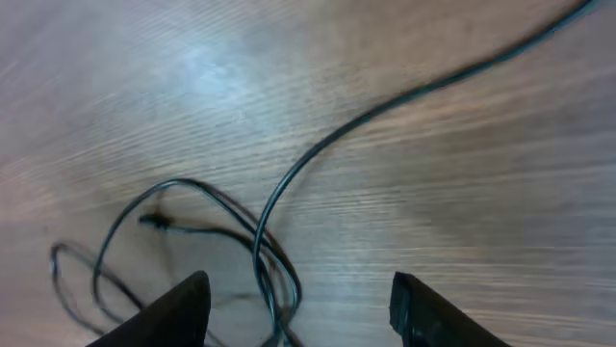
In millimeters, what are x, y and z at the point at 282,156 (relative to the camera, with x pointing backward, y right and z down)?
(-150, -11, -8)

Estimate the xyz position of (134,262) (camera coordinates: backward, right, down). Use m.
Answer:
(-0.231, -0.127, 0.067)

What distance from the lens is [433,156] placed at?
12.3 cm

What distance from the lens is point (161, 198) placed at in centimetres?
19.4

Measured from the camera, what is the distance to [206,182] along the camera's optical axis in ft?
0.574

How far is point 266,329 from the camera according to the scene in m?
0.199

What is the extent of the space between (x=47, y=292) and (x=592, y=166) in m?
0.428

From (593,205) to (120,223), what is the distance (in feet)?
0.850

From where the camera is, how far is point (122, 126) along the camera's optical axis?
18.6cm

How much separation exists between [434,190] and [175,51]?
0.450 feet

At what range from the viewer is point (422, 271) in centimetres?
14.3

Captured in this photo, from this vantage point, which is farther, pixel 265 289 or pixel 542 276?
pixel 265 289

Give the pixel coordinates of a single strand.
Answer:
[388,104]

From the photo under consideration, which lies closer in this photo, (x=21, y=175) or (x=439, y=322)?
(x=439, y=322)

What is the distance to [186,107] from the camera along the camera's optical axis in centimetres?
16.2

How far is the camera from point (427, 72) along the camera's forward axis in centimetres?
11.4

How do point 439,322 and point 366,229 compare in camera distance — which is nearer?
point 439,322

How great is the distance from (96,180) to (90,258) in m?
0.083
